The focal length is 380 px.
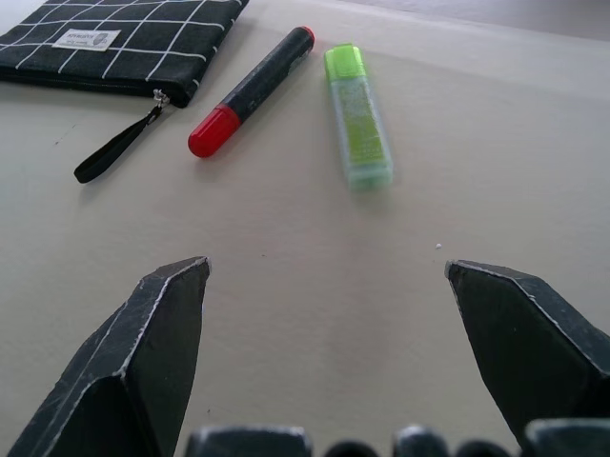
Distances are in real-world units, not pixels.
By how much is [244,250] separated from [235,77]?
0.460 feet

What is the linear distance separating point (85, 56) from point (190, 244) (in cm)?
19.2

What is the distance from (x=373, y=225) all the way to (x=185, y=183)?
0.103m

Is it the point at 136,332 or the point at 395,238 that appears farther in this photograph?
the point at 395,238

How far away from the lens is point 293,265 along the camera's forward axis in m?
0.168

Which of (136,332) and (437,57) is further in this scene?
(437,57)

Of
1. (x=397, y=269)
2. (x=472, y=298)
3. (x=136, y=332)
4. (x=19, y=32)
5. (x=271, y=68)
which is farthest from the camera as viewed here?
(x=19, y=32)

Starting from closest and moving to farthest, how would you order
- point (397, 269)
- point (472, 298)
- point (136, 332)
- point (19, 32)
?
point (136, 332) → point (472, 298) → point (397, 269) → point (19, 32)

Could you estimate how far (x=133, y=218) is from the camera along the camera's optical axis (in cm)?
19.3

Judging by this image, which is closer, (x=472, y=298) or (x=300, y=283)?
(x=472, y=298)

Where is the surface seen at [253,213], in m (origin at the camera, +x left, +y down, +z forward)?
(0.023, -0.007, 0.188)

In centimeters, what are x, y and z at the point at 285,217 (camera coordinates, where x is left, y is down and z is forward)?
(0.7, -0.5, 18.4)

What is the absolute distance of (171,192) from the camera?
0.660ft

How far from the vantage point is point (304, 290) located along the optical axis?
0.522 ft

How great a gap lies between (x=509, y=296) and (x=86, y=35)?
33.8 centimetres

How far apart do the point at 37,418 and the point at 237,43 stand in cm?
27.9

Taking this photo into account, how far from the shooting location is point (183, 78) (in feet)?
0.791

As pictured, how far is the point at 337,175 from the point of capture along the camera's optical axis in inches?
7.80

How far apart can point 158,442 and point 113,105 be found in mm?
246

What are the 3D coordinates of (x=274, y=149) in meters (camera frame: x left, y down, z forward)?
(0.014, -0.044, 0.213)

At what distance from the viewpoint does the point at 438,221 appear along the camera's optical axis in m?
0.174

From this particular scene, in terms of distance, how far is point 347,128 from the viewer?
0.654ft

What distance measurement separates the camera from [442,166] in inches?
7.60
